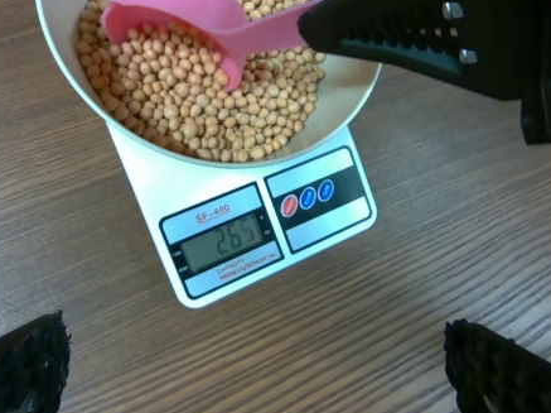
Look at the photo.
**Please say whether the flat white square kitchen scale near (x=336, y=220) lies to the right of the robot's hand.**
yes

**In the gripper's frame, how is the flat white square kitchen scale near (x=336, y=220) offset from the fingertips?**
4.8 centimeters to the right, 7.0 centimeters down, 17.9 centimeters forward

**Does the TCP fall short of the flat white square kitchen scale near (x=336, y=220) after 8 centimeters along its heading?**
yes

